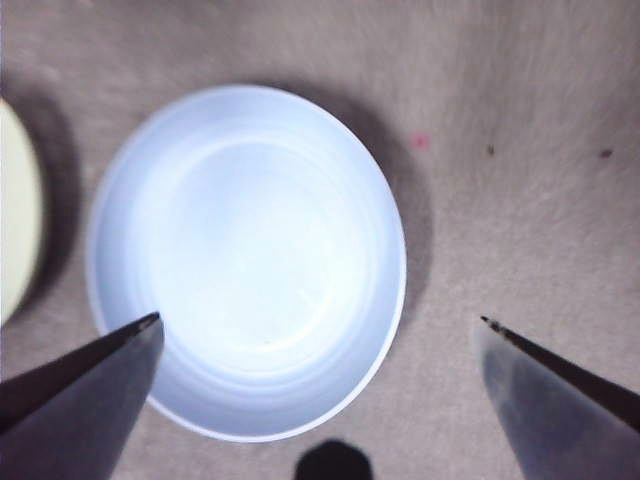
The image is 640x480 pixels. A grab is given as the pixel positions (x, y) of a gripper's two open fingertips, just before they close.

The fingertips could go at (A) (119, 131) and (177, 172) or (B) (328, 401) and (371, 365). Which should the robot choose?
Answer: A

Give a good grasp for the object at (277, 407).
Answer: [[222, 83], [227, 135]]

